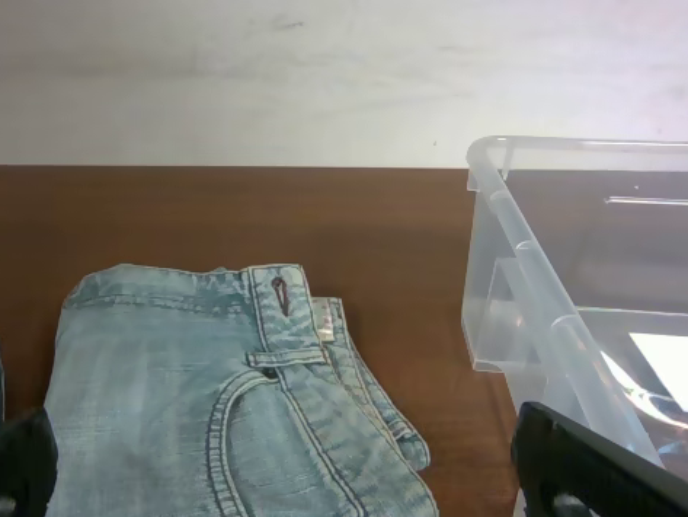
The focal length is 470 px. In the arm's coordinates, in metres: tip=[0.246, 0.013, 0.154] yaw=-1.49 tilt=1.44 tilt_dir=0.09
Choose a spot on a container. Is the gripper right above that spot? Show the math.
Container: pixel (608, 305)
Where the gripper would land: below the picture
Gap right in the picture ≈ 0.247 m
Gap up in the picture ≈ 0.226 m
Picture right, in the arm's axes = (cos(yaw), sin(yaw)) = (cos(-1.49), sin(-1.49)) = (0.081, -0.997)
Picture up, in the arm's axes = (-sin(yaw), cos(yaw)) = (0.997, 0.081)
Move = gap right · picture right + gap up · picture up = 0.247 · (0.081, -0.997) + 0.226 · (0.997, 0.081) = (0.245, -0.228) m
Goal = tip + move = (0.246, 0.013) + (0.245, -0.228) = (0.491, -0.215) m
Length of the move = √(0.245² + (-0.228)²) = 0.335 m
Lined up (within 0.02 m)? 0.335 ≥ 0.02, so no
